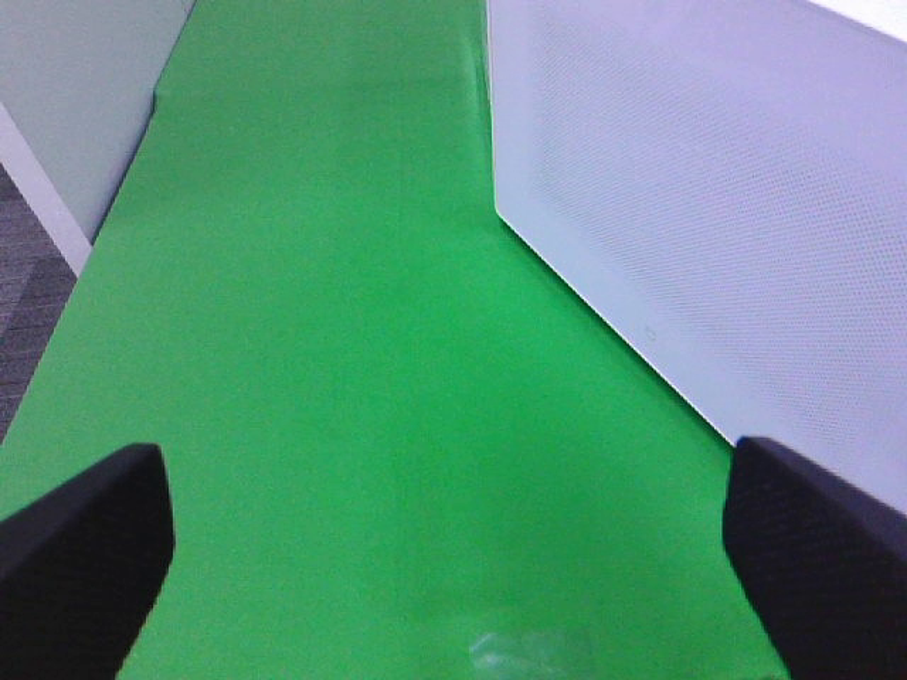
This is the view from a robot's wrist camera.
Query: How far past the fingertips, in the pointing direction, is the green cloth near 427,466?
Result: Something like 26.0cm.
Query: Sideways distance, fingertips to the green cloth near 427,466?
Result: Estimate: 1.1cm to the left.
